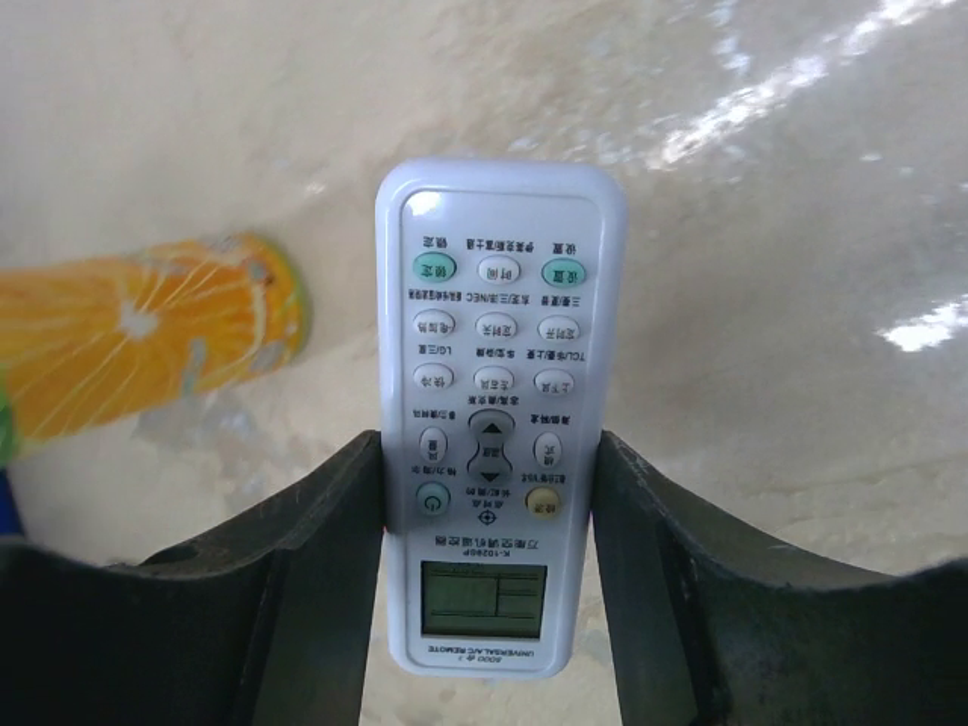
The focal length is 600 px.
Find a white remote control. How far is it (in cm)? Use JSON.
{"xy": [499, 253], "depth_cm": 11.4}
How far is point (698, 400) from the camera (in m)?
0.200
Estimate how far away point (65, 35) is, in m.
0.290
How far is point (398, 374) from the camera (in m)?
0.122
